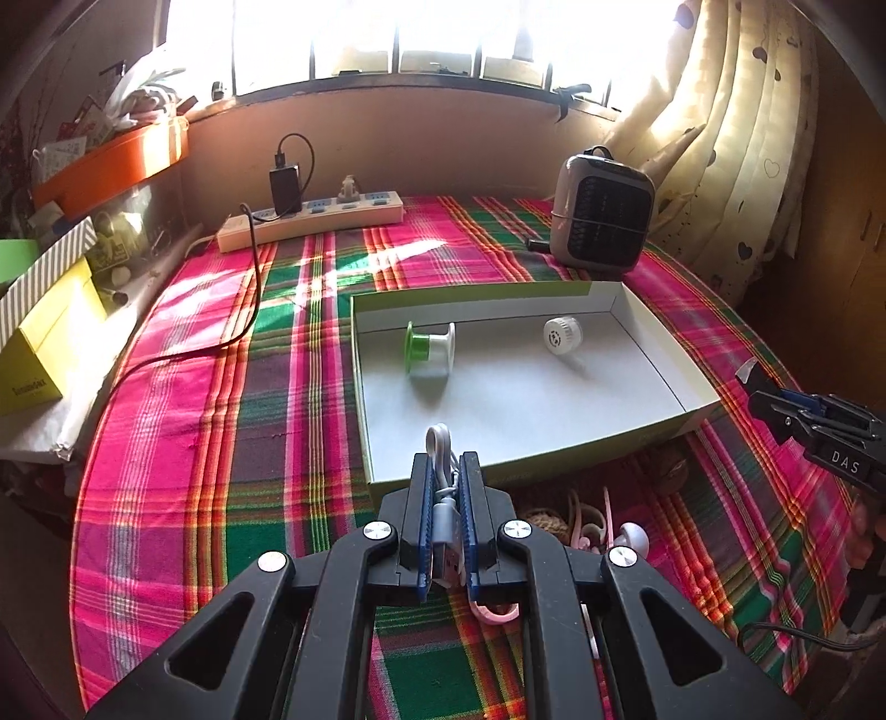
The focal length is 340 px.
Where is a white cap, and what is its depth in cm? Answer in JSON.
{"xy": [561, 331], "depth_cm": 23.7}
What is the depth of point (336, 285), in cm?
30.4
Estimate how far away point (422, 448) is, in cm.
19.0
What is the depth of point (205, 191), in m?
0.425
